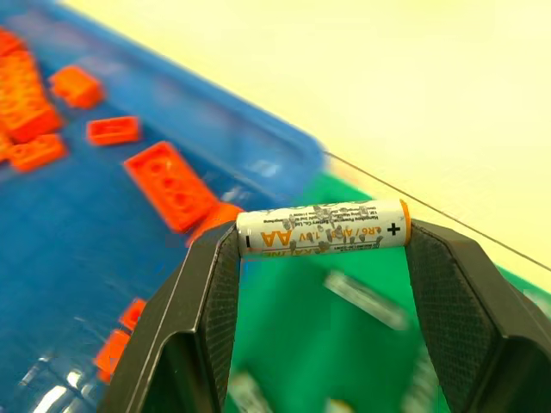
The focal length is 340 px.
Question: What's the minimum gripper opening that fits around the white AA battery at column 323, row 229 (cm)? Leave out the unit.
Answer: 1.3

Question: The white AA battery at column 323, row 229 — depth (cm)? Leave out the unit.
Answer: 9.3

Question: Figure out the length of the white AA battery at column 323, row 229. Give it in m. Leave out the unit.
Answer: 0.047

